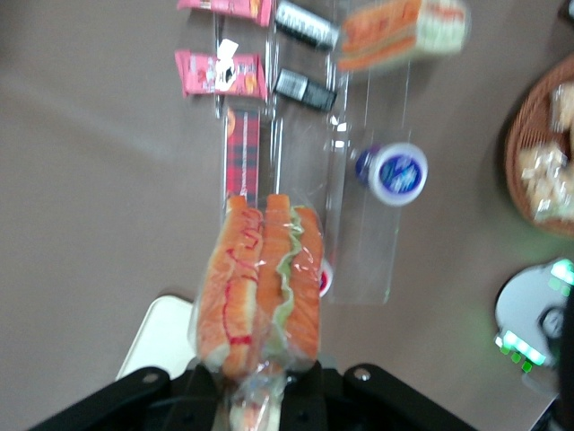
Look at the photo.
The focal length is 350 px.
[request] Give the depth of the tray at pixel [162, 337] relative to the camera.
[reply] about 0.618 metres
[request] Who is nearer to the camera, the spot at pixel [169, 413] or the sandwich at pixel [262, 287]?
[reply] the spot at pixel [169, 413]
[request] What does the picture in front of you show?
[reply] A black gripper is at a clear pack of bread rolls with red and green toppings, above a grey surface with a clear tray of packaged snacks and a wicker basket of wrapped food.
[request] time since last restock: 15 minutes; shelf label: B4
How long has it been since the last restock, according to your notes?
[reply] It has been 15 minutes since the last restock.
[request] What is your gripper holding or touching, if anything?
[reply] A clear-wrapped pack of bread rolls
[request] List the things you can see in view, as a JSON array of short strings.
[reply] ["bread rolls in clear wrapping", "wrapped sandwich", "pink snack packets", "dark packets with white labels", "red tartan packet", "tub with a blue and white lid", "clear plastic tray", "wicker basket with wrapped food", "white round device with green lights", "black gripper"]
